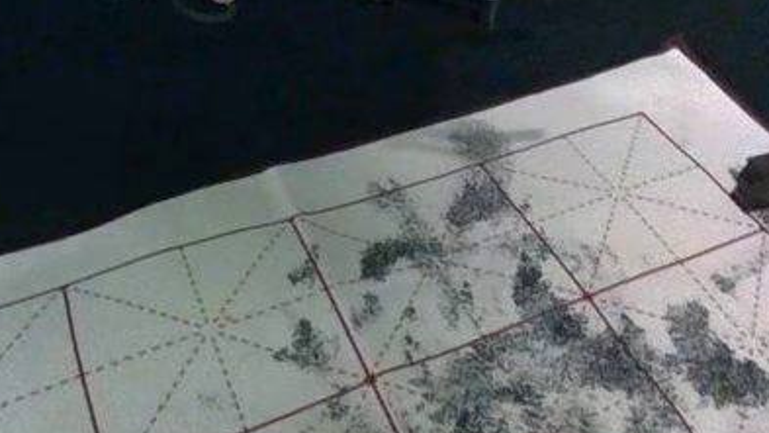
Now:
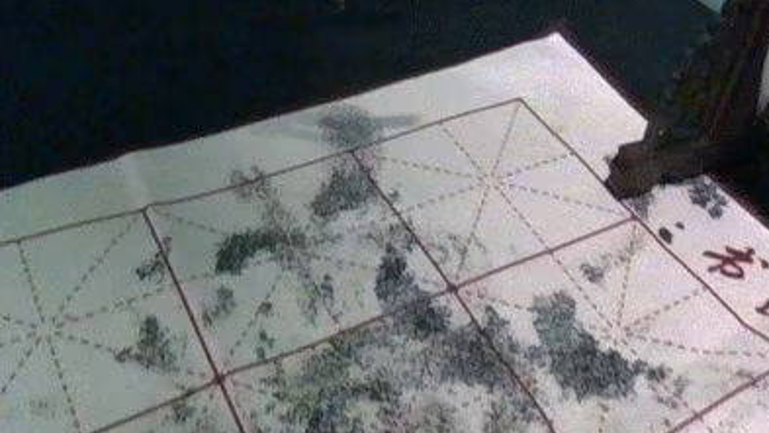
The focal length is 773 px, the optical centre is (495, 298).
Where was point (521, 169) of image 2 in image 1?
[647, 181]
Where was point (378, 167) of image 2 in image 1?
[508, 179]
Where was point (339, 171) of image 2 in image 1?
[471, 183]
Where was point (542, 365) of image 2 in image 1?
[680, 372]
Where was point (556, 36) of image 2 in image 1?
[675, 51]
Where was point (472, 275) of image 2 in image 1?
[606, 283]
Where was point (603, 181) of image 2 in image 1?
[730, 193]
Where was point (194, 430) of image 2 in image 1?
[349, 426]
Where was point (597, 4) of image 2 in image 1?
[714, 20]
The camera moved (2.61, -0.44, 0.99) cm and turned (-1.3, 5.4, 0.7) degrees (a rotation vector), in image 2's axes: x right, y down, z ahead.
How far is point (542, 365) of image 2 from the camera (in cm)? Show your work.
In image 1: (680, 372)
Lens distortion: small
With the camera's turn undone = (680, 372) rotated by (1.3, -5.4, -0.7) degrees = (605, 351)
Shift in x = 605 - 542 = 63 px
Pixels from centre = 605 - 495 = 110 px
Depth = (focal length * move right - pixels from centre * move ahead) / shift = (773 * 2.61 - 110 * 0.99) / 63 = (2017.53 - 108.9) / 63 = 1908.63 / 63 = 30.3 cm
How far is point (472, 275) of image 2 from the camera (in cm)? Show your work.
In image 1: (606, 283)
Lens distortion: small
With the camera's turn undone = (606, 283) rotated by (1.3, -5.4, -0.7) degrees = (532, 265)
Shift in x = 532 - 472 = 60 px
Pixels from centre = 532 - 495 = 37 px
Depth = (focal length * move right - pixels from centre * move ahead) / shift = (773 * 2.61 - 37 * 0.99) / 60 = (2017.53 - 36.63) / 60 = 1980.9 / 60 = 33.0 cm
